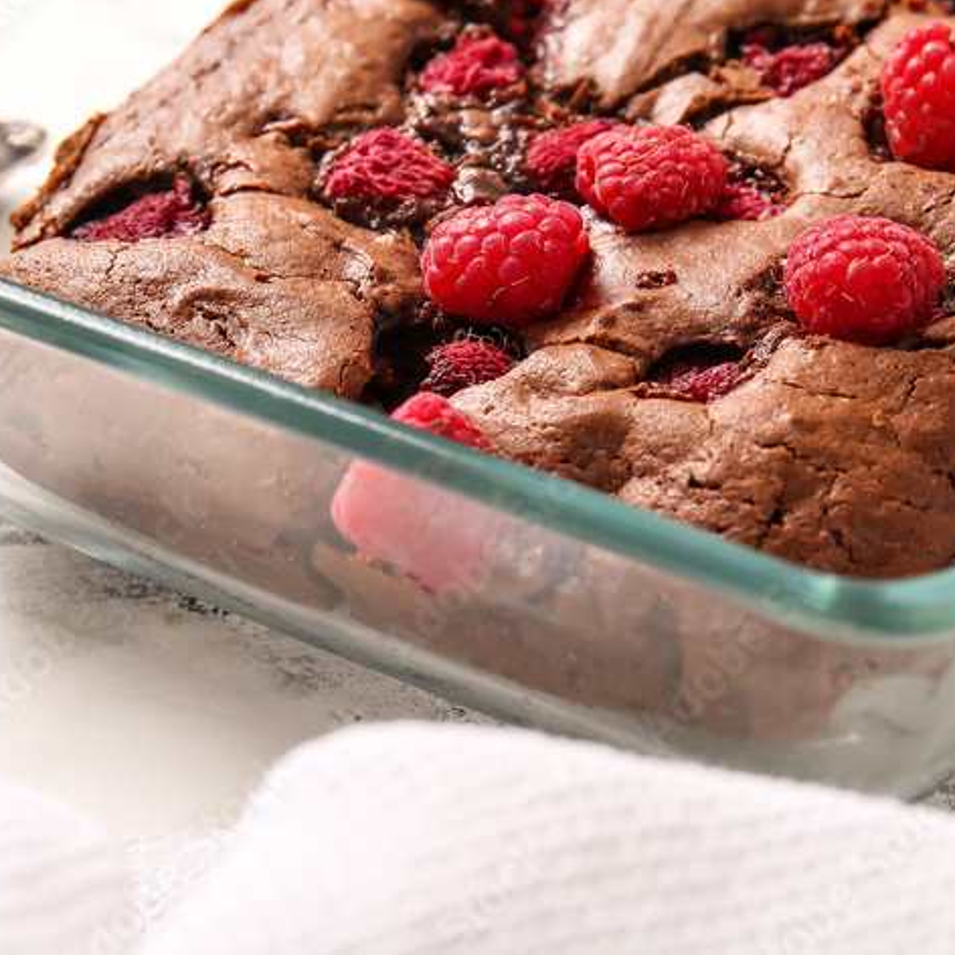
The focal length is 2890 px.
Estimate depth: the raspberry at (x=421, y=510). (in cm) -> Around 33.5 centimetres.
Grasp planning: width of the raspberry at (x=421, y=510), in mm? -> Around 19 millimetres.
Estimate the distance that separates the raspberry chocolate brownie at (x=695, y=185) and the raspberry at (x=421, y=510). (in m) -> Around 0.075 metres.
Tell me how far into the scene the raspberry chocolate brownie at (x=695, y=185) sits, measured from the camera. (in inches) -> Around 15.3 inches.
